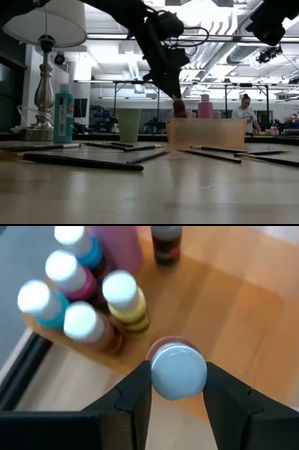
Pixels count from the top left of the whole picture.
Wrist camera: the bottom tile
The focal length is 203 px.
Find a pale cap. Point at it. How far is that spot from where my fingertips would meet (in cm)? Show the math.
Where the fingertips would meet: pixel (178, 375), depth ≈ 11.0 cm
Pale cap: pixel (178, 372), depth ≈ 9.6 cm
Ahead = object depth - fingertip depth = 9.6 - 11.0 = -1.4 cm
Right of the fingertips ≈ -0.1 cm
Down from the fingertips ≈ -0.4 cm
Straight-line distance = √(ahead² + right² + down²) = √((-1.4)² + (-0.1)² + (-0.4)²) = 1.5 cm
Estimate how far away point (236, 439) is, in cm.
6.7
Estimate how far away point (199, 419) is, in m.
0.224
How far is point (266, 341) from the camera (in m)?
0.239
